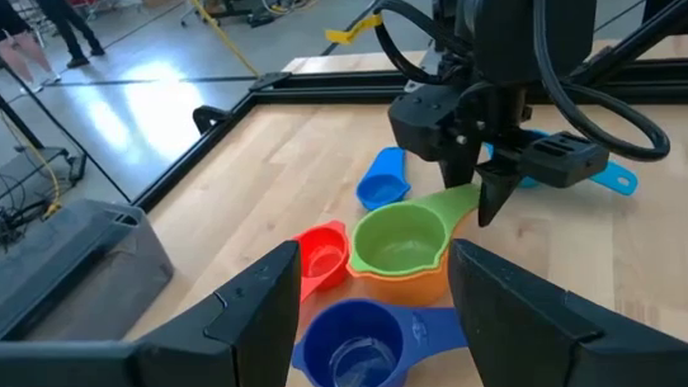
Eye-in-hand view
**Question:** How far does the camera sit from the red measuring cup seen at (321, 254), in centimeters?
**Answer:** ~40.6 cm.

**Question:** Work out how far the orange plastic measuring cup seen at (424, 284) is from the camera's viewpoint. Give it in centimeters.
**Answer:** ~32.6 cm.

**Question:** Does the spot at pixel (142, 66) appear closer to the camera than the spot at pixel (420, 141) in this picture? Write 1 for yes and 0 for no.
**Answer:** 0

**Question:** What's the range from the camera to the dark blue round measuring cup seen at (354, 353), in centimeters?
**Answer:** ~32.3 cm.

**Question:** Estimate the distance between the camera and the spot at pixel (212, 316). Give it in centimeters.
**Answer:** ~6.6 cm.

